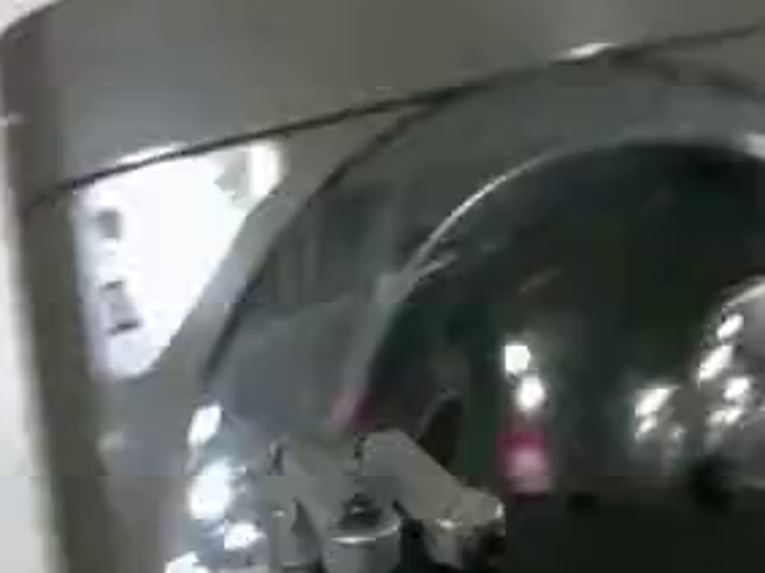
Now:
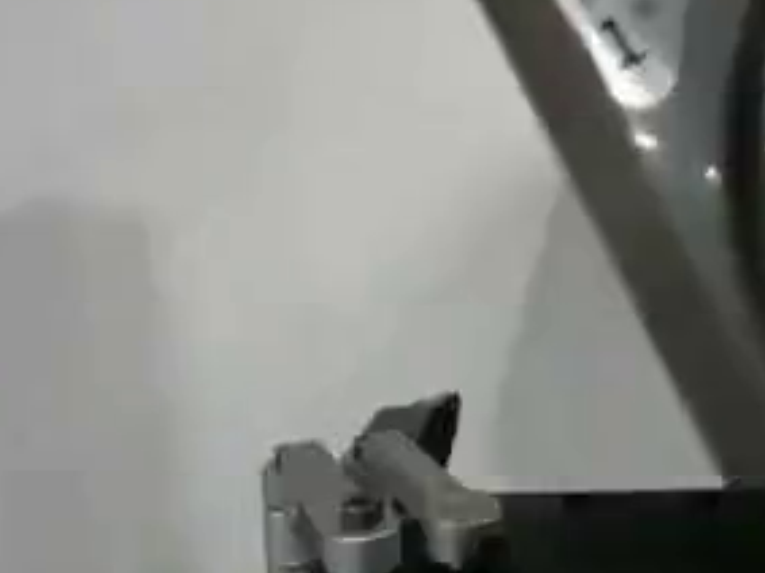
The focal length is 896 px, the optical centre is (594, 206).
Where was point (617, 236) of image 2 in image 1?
[63, 495]
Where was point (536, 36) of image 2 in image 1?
[52, 272]
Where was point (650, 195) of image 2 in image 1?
[107, 459]
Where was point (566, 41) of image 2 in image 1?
[79, 285]
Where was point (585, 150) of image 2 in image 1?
[60, 397]
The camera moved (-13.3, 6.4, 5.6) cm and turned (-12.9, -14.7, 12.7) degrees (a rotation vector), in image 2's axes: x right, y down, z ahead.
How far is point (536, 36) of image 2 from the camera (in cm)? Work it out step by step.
Match in image 1: (52, 272)
Lens distortion: small
Corrected for the turn = (52, 272) rotated by (12.9, 14.7, -12.7) degrees = (332, 155)
Shift in x = 332 - 536 = -204 px
Pixels from centre = 332 - 594 = -262 px
Depth = (focal length * move right - pixels from centre * move ahead) / shift = (896 * (-13.3) - (-262) * 5.6) / (-204) = (-11916.8 - (-1467.2)) / (-204) = -10449.6 / (-204) = 51.2 cm
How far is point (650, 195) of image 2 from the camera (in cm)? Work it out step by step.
Match in image 1: (107, 459)
Lens distortion: small
Corrected for the turn = (107, 459) rotated by (12.9, 14.7, -12.7) degrees = (423, 302)
Shift in x = 423 - 650 = -227 px
Pixels from centre = 423 - 594 = -171 px
Depth = (focal length * move right - pixels from centre * move ahead) / shift = (896 * (-13.3) - (-171) * 5.6) / (-227) = (-11916.8 - (-957.6)) / (-227) = -10959.2 / (-227) = 48.3 cm
